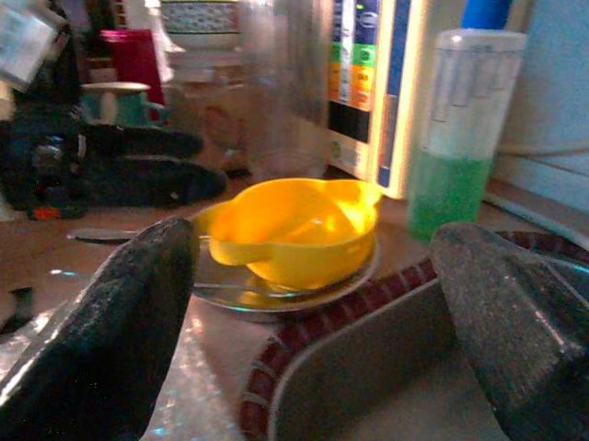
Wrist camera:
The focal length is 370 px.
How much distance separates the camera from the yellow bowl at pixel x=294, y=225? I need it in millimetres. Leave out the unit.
329
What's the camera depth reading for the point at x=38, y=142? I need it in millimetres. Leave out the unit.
201
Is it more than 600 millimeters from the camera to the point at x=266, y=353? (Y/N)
N
